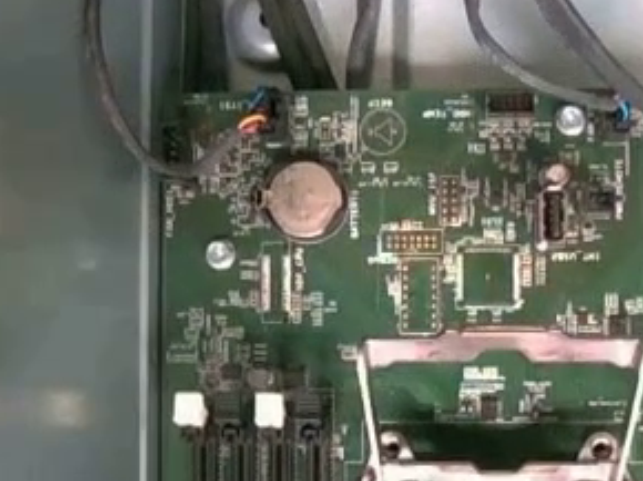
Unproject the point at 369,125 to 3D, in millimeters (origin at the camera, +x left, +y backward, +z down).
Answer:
(-13, -241, -31)

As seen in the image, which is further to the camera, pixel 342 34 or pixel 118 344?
pixel 342 34

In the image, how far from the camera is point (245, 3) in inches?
10.39

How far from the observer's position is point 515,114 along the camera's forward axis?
0.757 feet

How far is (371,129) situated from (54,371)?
0.334ft

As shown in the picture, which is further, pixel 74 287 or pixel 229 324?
pixel 229 324

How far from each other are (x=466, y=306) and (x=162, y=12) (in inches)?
4.60

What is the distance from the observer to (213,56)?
0.870 feet

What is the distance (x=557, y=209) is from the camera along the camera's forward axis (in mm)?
218

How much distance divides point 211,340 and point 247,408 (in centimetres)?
2.3

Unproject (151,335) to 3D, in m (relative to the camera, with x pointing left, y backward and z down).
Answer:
(0.044, -0.242, 0.026)

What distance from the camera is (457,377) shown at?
231 mm

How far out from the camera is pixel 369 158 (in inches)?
9.45

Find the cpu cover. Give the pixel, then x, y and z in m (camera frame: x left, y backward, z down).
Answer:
(506, 351), at (-0.049, -0.229, 0.030)

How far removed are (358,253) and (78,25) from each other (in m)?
0.087

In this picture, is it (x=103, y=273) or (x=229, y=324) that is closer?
(x=103, y=273)

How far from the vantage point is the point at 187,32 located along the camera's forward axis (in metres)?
0.264

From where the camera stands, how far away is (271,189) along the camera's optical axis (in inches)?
9.35
